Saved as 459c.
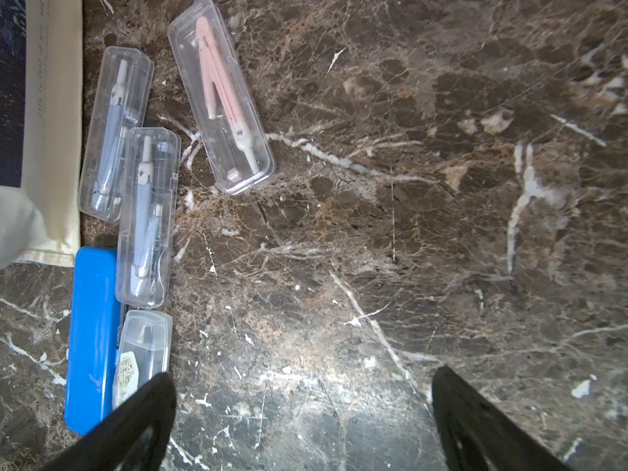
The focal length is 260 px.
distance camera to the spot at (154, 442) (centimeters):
8.3
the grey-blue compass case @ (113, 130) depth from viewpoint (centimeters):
22.3
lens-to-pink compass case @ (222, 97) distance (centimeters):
19.4
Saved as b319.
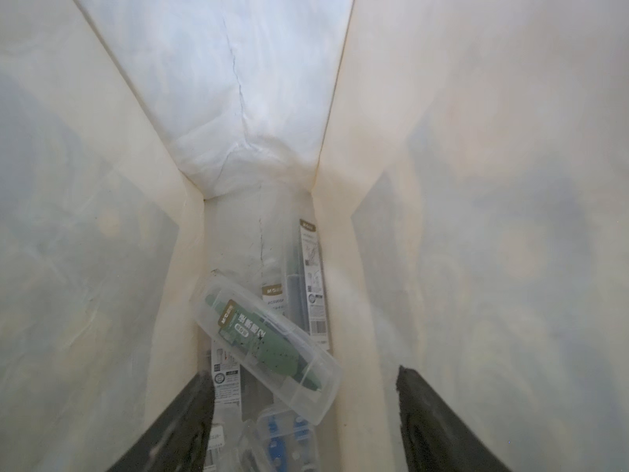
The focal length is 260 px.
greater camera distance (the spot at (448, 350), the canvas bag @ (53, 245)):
spot at (448, 350)
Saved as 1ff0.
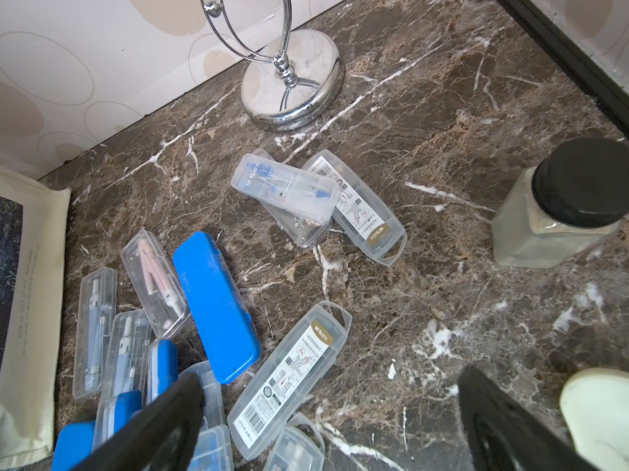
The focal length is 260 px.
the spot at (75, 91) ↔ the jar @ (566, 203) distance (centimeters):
63.9
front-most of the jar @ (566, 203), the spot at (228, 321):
jar @ (566, 203)
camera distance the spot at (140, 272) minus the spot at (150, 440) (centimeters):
26.6
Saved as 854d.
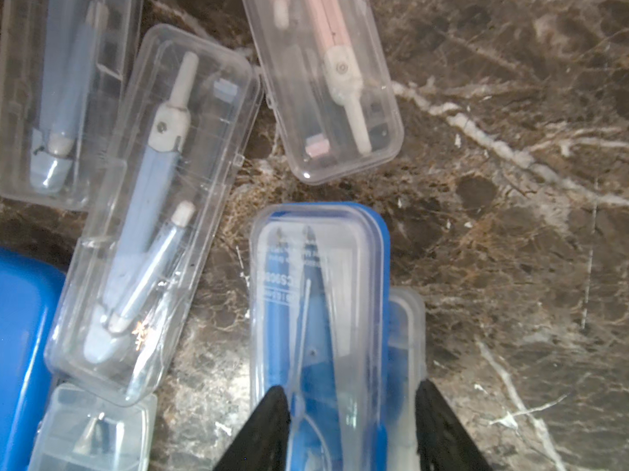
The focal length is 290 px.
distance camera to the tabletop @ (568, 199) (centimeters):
10.7
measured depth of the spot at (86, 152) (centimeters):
13.4
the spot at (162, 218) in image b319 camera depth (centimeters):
18.1
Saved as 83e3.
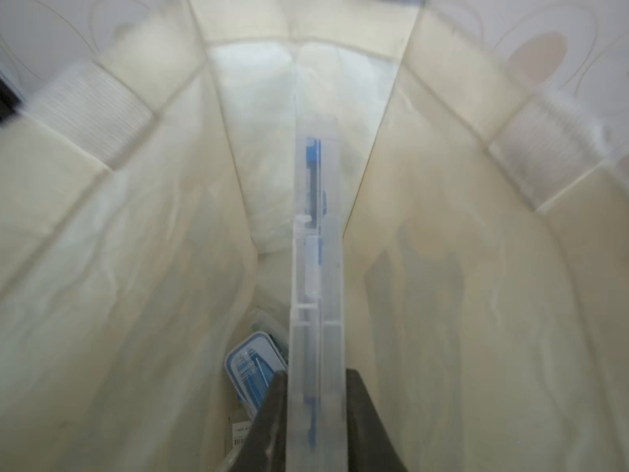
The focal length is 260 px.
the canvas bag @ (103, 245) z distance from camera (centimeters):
11.6
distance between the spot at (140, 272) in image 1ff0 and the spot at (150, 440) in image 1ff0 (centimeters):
31.6
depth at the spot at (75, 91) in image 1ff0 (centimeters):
44.9
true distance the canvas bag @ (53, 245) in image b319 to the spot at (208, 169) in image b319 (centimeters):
15.2
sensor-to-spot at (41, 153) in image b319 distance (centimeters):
9.3
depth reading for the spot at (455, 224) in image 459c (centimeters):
16.7
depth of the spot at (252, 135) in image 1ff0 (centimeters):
36.4
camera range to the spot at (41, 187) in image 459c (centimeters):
21.0
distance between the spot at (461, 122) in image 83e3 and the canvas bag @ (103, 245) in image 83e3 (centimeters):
18.6
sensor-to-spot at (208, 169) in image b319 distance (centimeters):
23.9
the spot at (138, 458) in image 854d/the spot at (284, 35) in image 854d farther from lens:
spot at (138, 458) in image 854d
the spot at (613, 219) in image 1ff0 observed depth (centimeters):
11.8
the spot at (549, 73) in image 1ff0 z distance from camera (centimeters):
24.7
